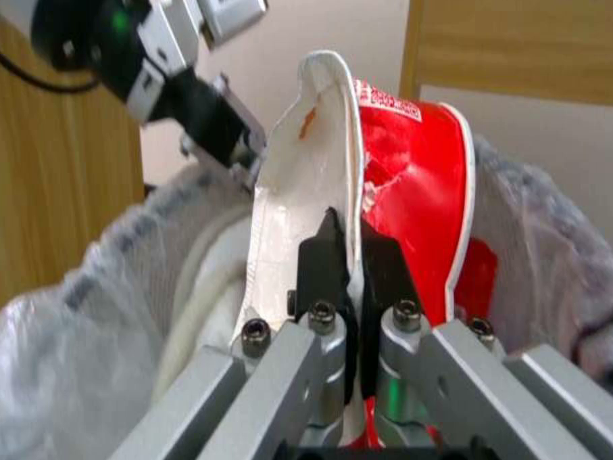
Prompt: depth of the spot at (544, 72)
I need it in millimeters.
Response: Around 336 mm.

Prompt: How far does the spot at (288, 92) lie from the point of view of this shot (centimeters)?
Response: Around 89.9 cm.

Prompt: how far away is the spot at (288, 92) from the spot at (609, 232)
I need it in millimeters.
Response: Around 810 mm.

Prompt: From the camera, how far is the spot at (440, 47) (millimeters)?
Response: Around 366 mm.

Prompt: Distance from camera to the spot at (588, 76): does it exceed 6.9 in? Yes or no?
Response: Yes.

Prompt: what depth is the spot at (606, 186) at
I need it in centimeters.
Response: Around 71.0 cm.

